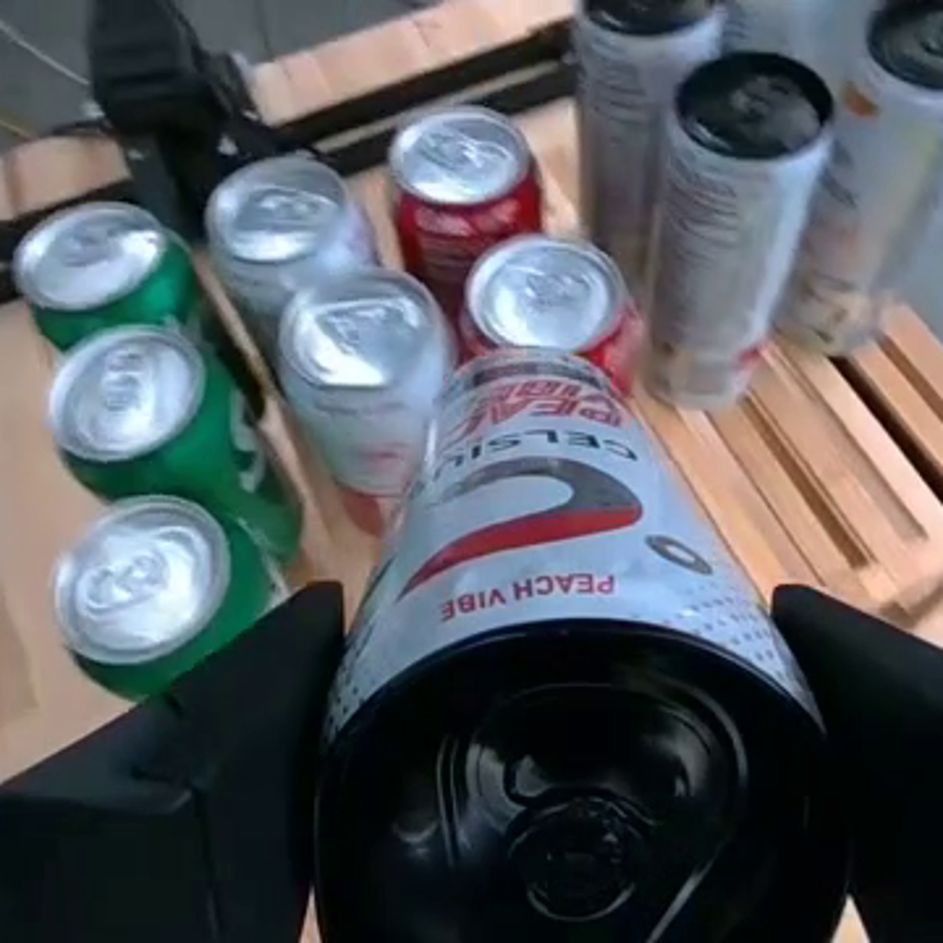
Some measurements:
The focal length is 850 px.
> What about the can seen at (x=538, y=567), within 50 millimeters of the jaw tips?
yep
